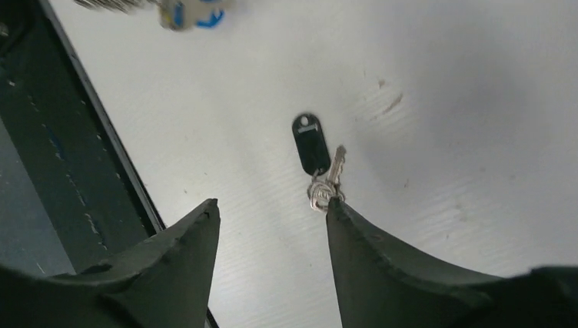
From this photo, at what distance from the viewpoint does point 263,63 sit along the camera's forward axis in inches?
10.11

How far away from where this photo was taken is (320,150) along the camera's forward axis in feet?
0.820

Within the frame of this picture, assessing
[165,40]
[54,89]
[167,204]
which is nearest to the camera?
[165,40]

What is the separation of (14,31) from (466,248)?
18.48 inches

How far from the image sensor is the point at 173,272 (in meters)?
0.080

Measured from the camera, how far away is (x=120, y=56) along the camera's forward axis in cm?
30.4

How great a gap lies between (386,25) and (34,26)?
1.167 ft

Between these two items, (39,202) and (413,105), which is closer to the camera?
(413,105)

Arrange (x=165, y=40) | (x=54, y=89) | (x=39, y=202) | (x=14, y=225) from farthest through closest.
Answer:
(x=14, y=225)
(x=39, y=202)
(x=54, y=89)
(x=165, y=40)

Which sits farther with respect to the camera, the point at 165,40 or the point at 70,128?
the point at 70,128

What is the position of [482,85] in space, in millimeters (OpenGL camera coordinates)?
(120, 49, -210)

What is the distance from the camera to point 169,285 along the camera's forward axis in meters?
0.077

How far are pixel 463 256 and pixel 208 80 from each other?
23.3cm

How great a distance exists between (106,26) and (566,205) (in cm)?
38.6

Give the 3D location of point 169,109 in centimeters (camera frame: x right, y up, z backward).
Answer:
(-10.7, 4.9, -29.3)

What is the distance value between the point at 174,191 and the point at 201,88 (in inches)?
3.88

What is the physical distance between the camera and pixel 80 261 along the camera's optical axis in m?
0.367

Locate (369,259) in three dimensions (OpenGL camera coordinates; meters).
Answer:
(0.020, -0.024, -0.084)

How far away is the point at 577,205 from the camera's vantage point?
20.4cm

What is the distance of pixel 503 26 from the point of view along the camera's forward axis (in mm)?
202

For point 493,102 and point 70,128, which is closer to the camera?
point 493,102

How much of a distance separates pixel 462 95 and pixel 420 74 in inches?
1.13

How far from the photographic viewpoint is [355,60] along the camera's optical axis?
233mm
